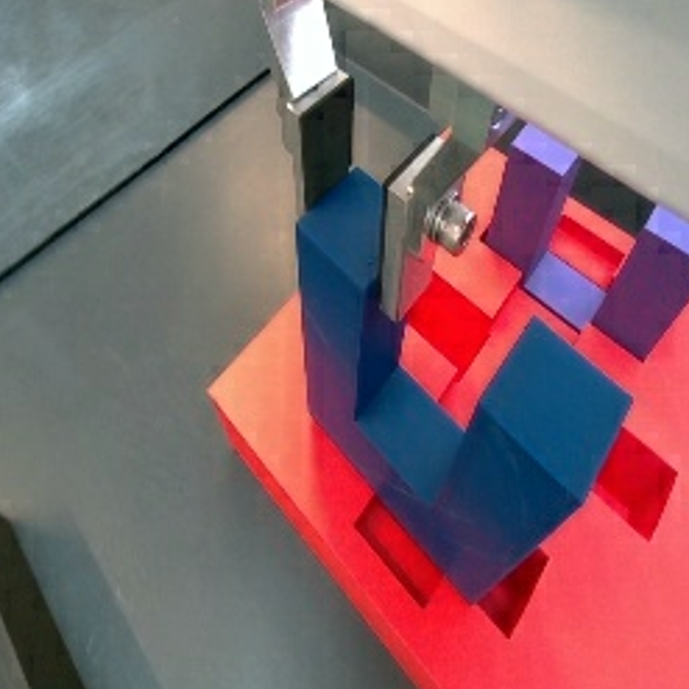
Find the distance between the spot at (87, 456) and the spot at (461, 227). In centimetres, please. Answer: 26.5 centimetres.
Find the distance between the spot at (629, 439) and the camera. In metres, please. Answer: 0.219 metres.
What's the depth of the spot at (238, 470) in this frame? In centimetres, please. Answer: 27.0 centimetres.
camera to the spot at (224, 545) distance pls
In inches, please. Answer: 9.9 inches.
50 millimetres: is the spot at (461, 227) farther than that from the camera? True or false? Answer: True.
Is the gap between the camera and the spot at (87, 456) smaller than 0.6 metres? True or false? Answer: True.
